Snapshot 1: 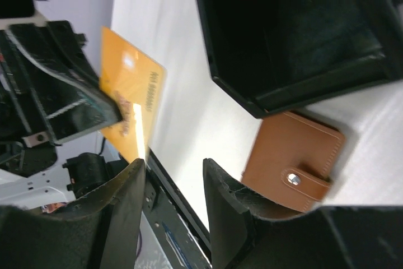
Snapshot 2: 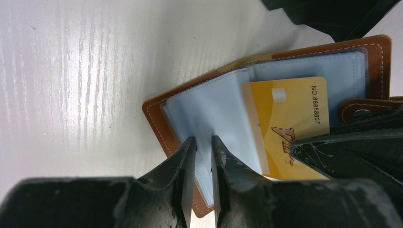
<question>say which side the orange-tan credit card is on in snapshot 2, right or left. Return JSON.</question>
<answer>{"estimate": "right"}</answer>
